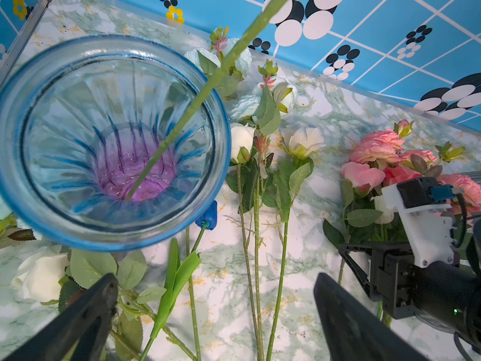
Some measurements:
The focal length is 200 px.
fingers to the pink flower near (371, 151) forward along the tool axis ... 30.0 centimetres
the stem near (283, 263) side relative to gripper (left/right) ... right
the pink rose near (361, 174) lateral side vs the fingertips ... right
the stem near (283, 263) distance along gripper axis ... 14.9 centimetres
the pink flower near (371, 151) sideways distance from gripper ... right by 30.8 centimetres
